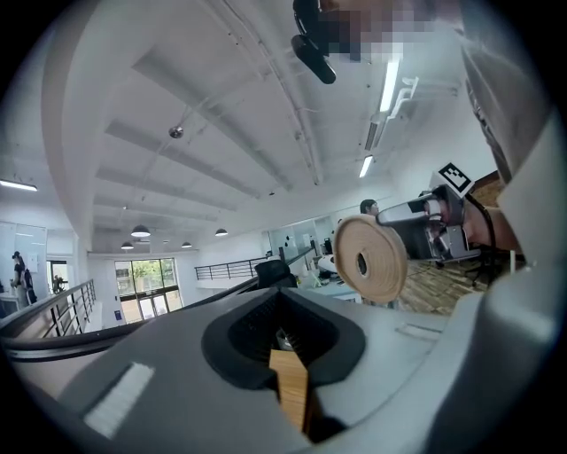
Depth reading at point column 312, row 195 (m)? 5.52m.
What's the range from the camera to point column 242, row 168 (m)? 3.91m.
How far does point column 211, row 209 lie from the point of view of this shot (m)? 5.79m.
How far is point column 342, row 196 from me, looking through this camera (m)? 5.08m.
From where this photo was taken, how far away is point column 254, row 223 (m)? 6.22m.
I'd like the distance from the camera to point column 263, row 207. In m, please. 6.16m.
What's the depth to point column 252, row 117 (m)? 2.17m.
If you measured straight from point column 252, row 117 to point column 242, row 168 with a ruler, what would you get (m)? 1.89m.
